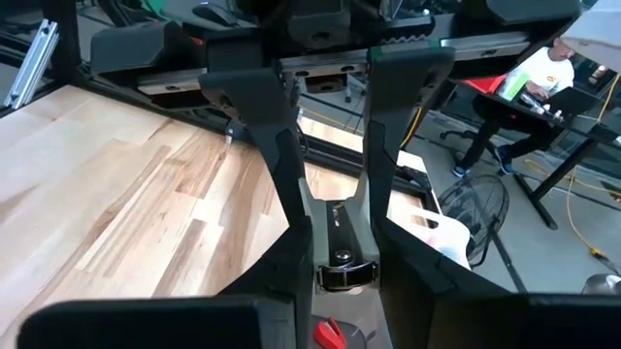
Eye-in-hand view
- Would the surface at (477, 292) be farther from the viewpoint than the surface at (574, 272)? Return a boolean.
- false
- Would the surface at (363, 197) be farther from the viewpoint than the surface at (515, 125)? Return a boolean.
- false
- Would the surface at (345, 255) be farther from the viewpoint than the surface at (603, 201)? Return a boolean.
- false
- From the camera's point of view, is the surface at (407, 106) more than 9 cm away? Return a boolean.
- true
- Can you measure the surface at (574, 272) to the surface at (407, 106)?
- My estimate is 281.6 cm.
